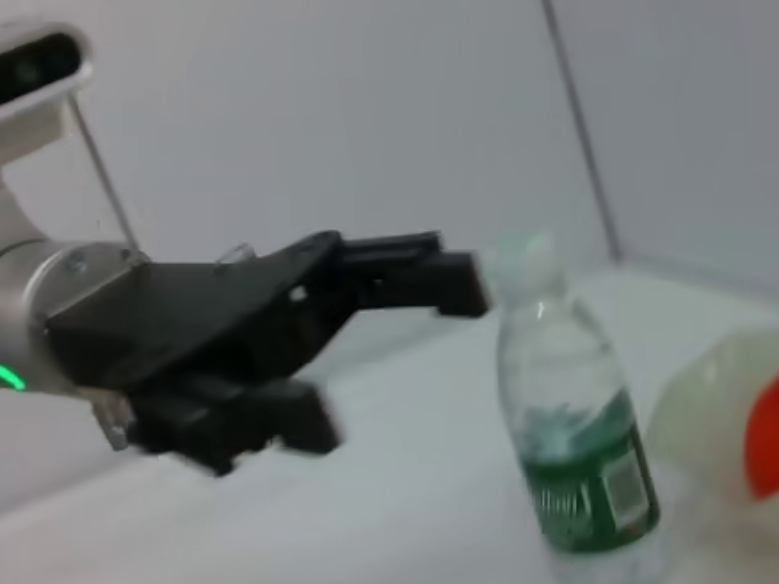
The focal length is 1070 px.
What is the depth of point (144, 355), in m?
0.342
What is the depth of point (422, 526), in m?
0.626
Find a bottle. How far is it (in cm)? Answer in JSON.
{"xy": [571, 419], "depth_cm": 47.9}
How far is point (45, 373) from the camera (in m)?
0.383
